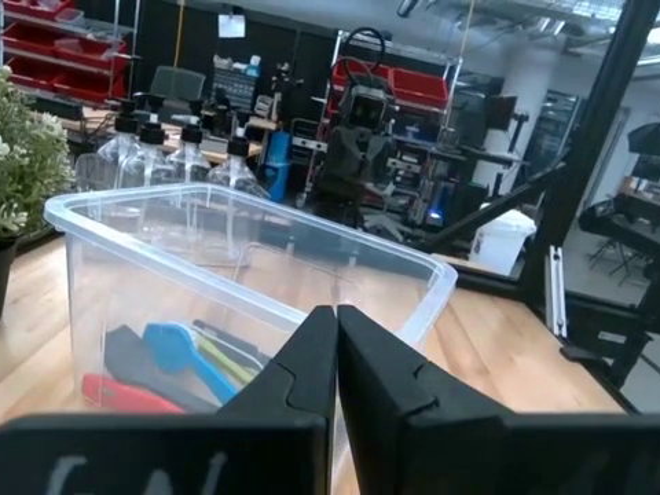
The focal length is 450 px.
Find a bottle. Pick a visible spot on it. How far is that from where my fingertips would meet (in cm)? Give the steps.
Where the fingertips would meet: at (338, 329), depth ~ 11.0 cm
Bottle: at (231, 173), depth ~ 62.5 cm
Forward = object depth - fingertip depth = 62.5 - 11.0 = 51.5 cm
Right of the fingertips ~ -10.3 cm
Down from the fingertips ~ -12.8 cm
Straight-line distance = sqrt(forward**2 + right**2 + down**2) = sqrt(51.5**2 + (-10.3)**2 + (-12.8)**2) = 54.1 cm
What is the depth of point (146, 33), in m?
4.550
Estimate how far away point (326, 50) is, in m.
4.486
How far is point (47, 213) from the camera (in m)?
0.275
